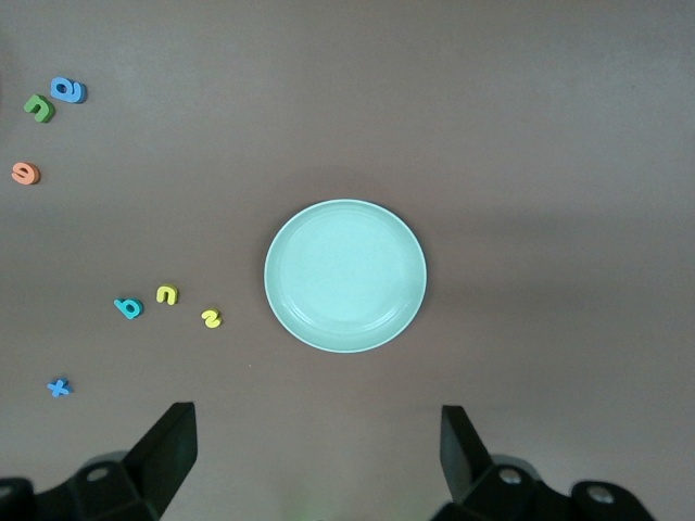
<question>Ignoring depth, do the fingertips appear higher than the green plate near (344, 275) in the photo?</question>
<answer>no</answer>
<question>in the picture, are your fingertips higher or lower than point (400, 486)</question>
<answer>higher</answer>
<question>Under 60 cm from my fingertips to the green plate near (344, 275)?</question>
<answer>yes</answer>
